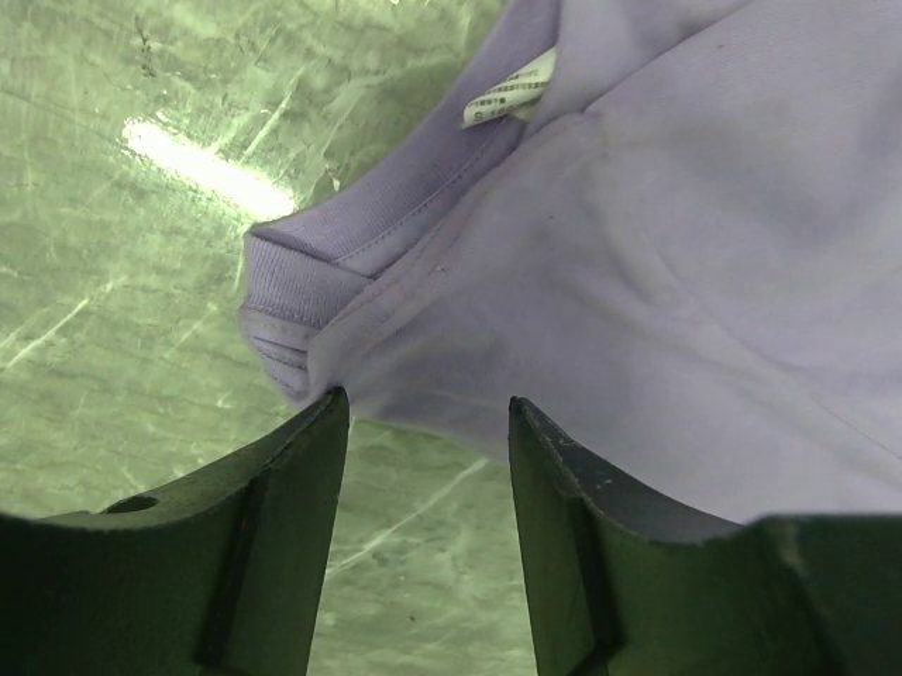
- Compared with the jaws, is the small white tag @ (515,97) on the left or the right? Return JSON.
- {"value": "right"}
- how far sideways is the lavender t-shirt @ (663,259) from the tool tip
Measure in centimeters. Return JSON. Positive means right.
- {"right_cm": 6.6}
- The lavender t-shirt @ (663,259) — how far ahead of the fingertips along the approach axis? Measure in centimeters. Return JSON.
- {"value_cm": 3.7}
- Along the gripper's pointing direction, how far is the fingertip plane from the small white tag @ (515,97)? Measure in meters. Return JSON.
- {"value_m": 0.049}
